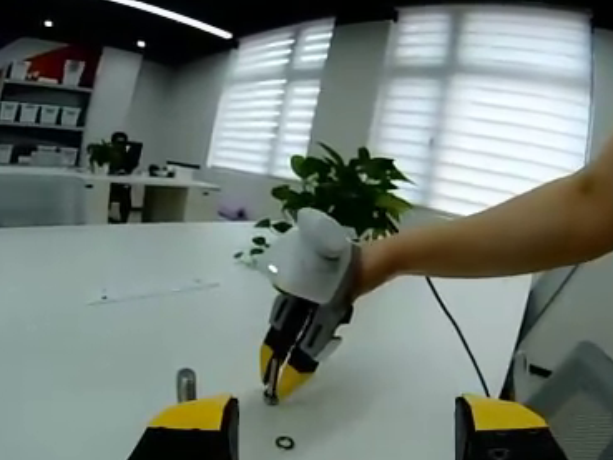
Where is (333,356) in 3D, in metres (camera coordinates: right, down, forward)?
(0.038, 0.189, 0.503)

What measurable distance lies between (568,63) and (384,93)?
1.569m

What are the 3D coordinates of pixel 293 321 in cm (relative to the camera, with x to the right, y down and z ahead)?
(-1.5, 9.7, 36.8)

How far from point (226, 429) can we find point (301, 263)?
211 mm

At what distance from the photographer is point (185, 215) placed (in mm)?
3088

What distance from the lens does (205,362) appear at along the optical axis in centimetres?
42.4

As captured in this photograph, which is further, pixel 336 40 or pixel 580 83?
pixel 336 40

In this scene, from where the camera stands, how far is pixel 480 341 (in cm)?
62.5

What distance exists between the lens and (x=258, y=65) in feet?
12.708

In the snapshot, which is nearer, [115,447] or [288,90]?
[115,447]

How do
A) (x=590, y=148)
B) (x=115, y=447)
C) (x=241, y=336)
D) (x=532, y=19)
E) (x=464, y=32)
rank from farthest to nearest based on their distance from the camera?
(x=464, y=32)
(x=532, y=19)
(x=590, y=148)
(x=241, y=336)
(x=115, y=447)

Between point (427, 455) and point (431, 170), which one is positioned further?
point (431, 170)

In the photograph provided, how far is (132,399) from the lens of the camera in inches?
12.36

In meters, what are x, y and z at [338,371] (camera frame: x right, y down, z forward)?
(0.042, 0.197, 0.462)

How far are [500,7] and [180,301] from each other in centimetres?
303.3

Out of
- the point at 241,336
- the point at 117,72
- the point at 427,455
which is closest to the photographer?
the point at 427,455

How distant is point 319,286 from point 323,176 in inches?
32.15

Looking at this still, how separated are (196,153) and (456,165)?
3.406 meters

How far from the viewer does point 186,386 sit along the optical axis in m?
0.282

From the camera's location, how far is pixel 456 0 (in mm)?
2335

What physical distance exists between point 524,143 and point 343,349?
7.551 feet

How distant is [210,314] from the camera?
57.1 centimetres

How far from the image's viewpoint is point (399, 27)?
2.685 m
